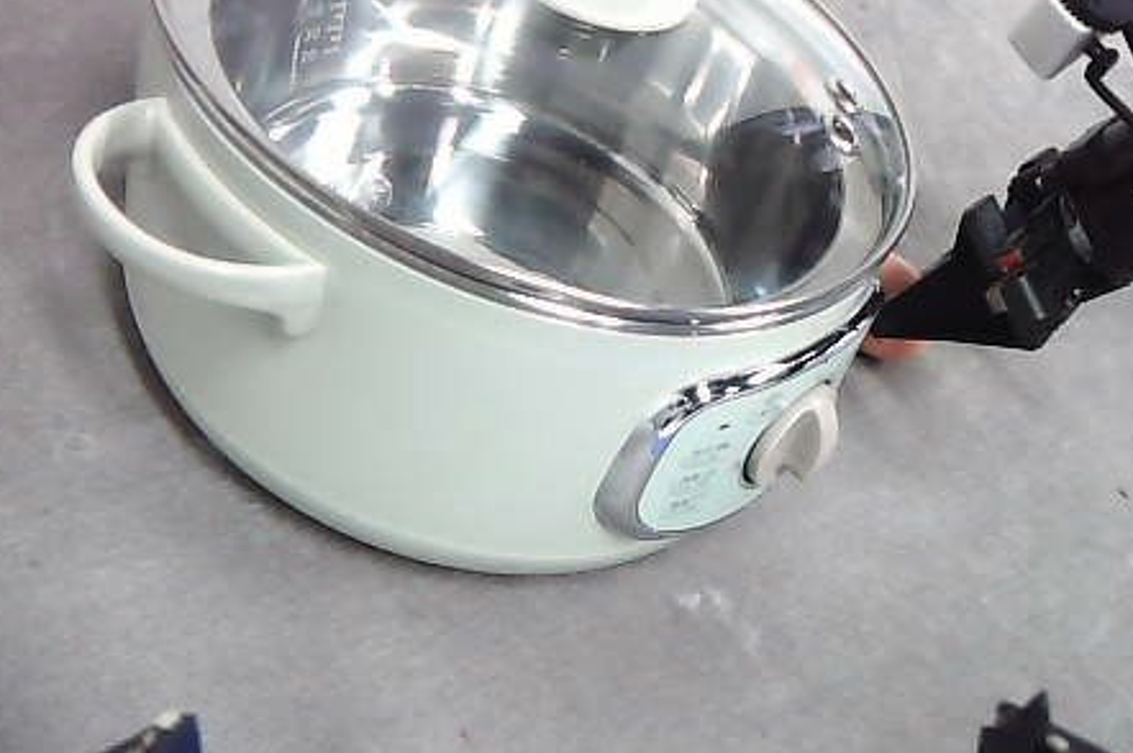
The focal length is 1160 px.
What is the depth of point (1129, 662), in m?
0.47
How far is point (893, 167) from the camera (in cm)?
38.2
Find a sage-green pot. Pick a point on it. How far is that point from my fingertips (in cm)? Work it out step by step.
Where the fingertips would meet: at (594, 748), depth: about 13.3 cm
Sage-green pot: at (401, 411), depth: about 31.6 cm
Forward = object depth - fingertip depth = 31.6 - 13.3 = 18.3 cm
Right of the fingertips: about -5.3 cm
Down from the fingertips: about -5.5 cm
Straight-line distance = sqrt(forward^2 + right^2 + down^2) = sqrt(18.3^2 + (-5.3)^2 + (-5.5)^2) = 19.8 cm
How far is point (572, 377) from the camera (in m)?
0.30
